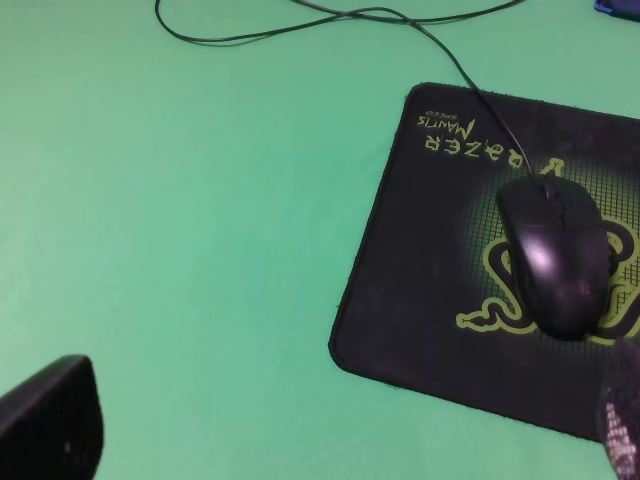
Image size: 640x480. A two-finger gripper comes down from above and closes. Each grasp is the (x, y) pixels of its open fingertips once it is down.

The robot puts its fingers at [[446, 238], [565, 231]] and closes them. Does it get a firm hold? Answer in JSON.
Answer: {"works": false, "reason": "finger_hits_object"}

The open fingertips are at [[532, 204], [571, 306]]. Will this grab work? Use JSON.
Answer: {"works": false, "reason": "too_narrow"}

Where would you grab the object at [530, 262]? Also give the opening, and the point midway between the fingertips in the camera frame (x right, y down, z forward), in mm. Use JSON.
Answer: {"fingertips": [[490, 255], [612, 249]], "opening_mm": 77, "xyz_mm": [145, 6, 391]}

